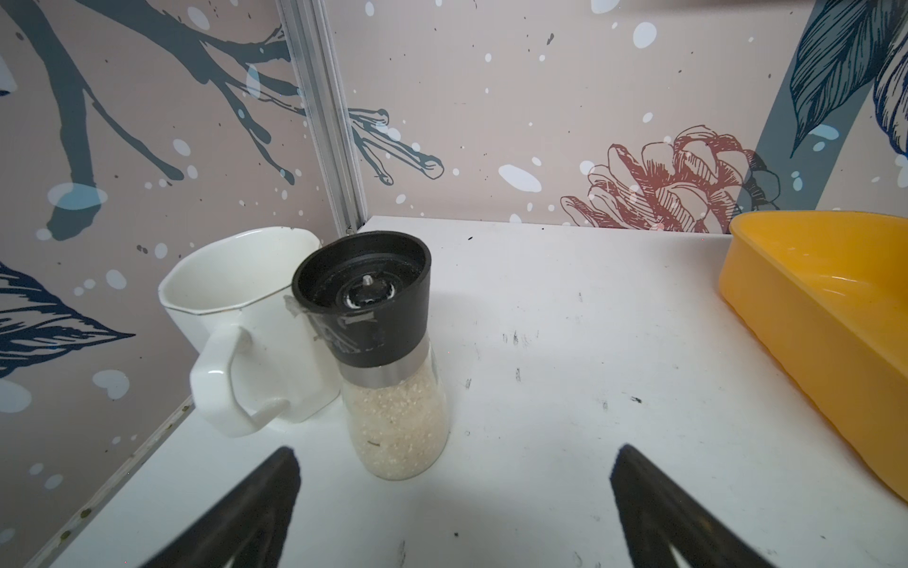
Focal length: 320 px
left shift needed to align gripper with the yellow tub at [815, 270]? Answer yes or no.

No.

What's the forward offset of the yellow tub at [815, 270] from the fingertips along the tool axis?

~172mm.

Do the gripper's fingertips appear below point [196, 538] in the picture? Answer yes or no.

No.

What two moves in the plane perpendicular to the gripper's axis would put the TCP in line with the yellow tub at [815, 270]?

Right 303mm and down 26mm.

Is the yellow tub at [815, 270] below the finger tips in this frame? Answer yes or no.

No.

